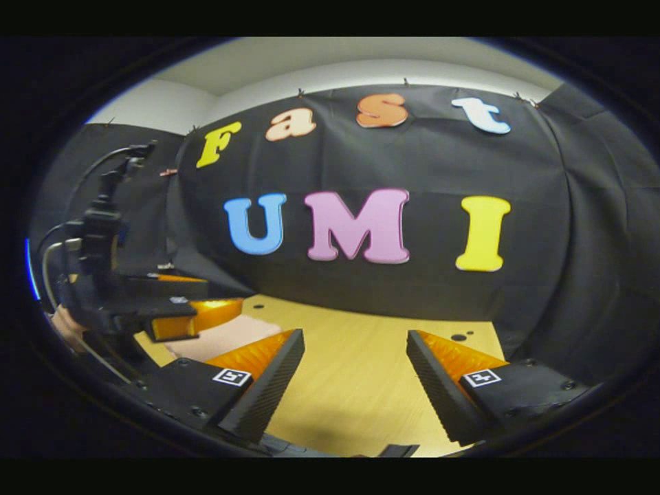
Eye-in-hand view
(1) What's the 3D distance the point at column 216, row 265 to the point at column 332, row 353? Roughly is fine. Use a full sentence.
Solution: The segment joining the point at column 216, row 265 and the point at column 332, row 353 has a length of 795 mm.
(2) Work out which of the point at column 466, row 358 and the point at column 432, row 130 is closer to the camera. Use a full sentence.
Solution: Of the point at column 466, row 358 and the point at column 432, row 130, nearest the camera position is the point at column 466, row 358.
(3) What's the front-to-back distance from the point at column 332, row 353 to the point at column 216, row 265, relative to the camera? Roughly is fine. Use a full sentence.
Solution: The difference in camera distance, the point at column 216, row 265 minus the point at column 332, row 353, is 419 mm.
(4) quick q: the point at column 232, row 215 under 620 mm from the cam? Write 1 for yes and 0 for no.
Solution: 0
(5) Estimate the distance between the camera and the point at column 453, row 326. Roughly is fine. Use a full sentence.
Solution: The distance between the lens and the point at column 453, row 326 is 647 mm.
(6) What's the depth to the point at column 337, row 339? Roughly is fine. Use a full sentence.
Solution: The distance between the lens and the point at column 337, row 339 is 644 mm.
